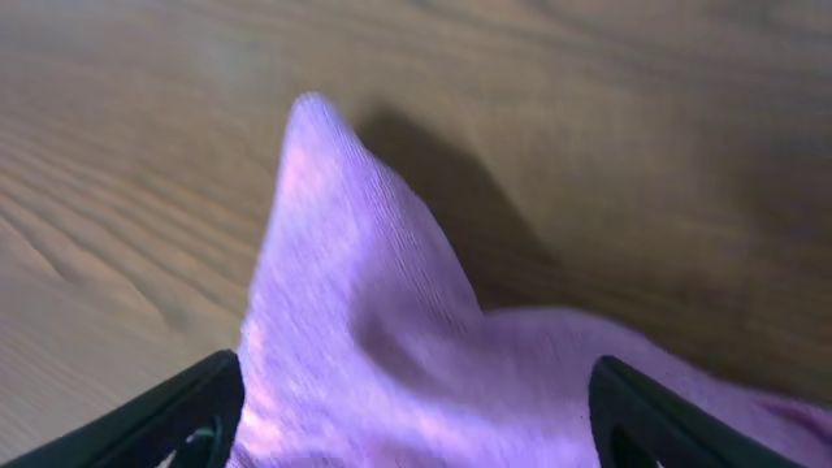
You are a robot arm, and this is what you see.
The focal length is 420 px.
* **fingers to the purple cloth at (399, 381) forward along the gripper's axis:** 6.5 cm
* **TCP lateral offset to the purple cloth at (399, 381):** left: 0.6 cm
